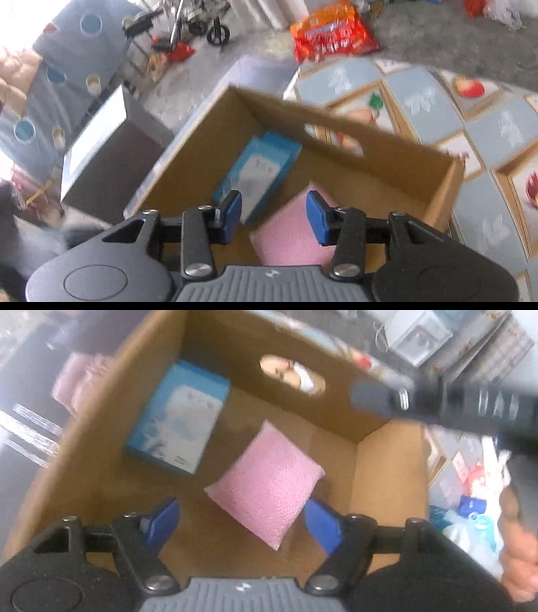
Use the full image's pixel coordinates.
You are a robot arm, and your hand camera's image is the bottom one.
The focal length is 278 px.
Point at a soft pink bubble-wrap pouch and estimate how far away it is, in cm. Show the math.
Pixel: (264, 481)
Endpoints: (238, 458), (299, 512)
Apparent size = sqrt((299 - 238)^2 + (512 - 458)^2) = 81 px
Physical size: about 8.4 cm
Depth = focal length * physical size / apparent size = 278 * 8.4 / 81 = 28.8 cm
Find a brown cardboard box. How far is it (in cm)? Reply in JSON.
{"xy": [385, 476], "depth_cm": 28.1}
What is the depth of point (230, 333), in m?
0.264
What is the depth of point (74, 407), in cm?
31.5
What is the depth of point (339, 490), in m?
0.321
